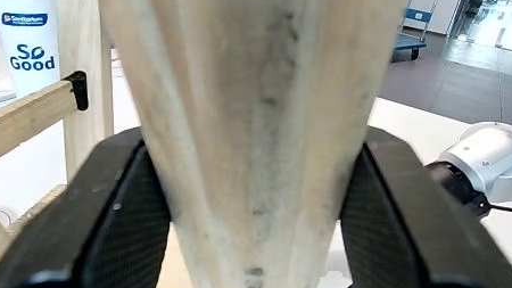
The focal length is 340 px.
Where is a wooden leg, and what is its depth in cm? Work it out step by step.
Position in the image: (84, 42)
Edges: (61, 64), (109, 61)
Size in the image = sqrt((109 - 61)**2 + (64 - 61)**2) = 48 px
Physical size ~ 3.9 cm
Depth = focal length * physical size / size in the image = 340 * 3.9 / 48 = 27.6 cm
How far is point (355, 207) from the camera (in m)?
0.075
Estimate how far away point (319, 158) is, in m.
0.069
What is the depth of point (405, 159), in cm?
6.9
